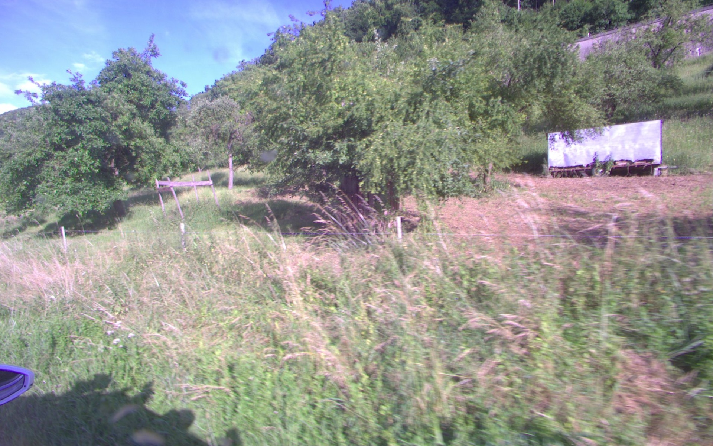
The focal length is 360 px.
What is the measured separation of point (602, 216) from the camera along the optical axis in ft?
36.8

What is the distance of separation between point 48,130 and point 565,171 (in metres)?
24.2

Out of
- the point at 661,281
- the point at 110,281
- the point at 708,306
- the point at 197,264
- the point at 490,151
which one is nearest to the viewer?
the point at 708,306

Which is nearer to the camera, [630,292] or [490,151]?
[630,292]

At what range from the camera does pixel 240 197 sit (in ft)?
66.8

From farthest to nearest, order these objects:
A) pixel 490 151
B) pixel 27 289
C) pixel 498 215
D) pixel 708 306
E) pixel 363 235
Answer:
pixel 498 215
pixel 363 235
pixel 490 151
pixel 27 289
pixel 708 306

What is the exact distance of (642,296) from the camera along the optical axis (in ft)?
11.5

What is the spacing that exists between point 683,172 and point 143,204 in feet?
92.0

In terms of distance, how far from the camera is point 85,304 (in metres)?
5.48

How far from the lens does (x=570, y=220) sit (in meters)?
11.1

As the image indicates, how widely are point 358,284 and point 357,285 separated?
20 centimetres

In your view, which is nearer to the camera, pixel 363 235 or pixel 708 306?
pixel 708 306

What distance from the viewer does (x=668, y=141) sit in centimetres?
2107

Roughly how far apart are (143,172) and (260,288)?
49.9 ft

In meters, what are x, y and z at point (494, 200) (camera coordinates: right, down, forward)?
(5.50, -1.11, 14.62)

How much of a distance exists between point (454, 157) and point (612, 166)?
14132 millimetres

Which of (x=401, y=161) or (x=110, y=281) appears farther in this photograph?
(x=401, y=161)

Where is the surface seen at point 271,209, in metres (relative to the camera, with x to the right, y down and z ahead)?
(-3.57, -0.81, 15.25)

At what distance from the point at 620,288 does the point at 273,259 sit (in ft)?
13.1

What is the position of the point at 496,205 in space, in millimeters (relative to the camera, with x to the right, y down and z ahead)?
(5294, -882, 13853)

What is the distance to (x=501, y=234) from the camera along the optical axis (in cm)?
1020

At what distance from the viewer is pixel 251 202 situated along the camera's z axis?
17590mm

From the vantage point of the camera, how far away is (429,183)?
690cm
